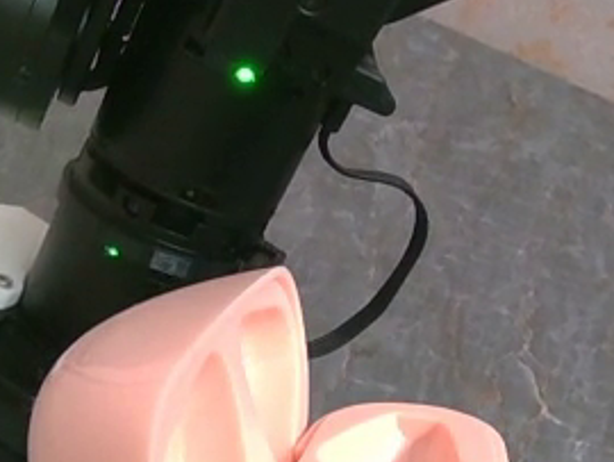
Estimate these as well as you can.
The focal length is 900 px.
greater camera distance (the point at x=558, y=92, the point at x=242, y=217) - The point at x=558, y=92
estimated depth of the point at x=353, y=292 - 461 mm
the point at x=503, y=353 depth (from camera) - 446 mm
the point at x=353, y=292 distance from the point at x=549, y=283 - 117 mm
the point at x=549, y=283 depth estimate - 495 mm
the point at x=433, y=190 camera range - 544 mm
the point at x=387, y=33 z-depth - 690 mm
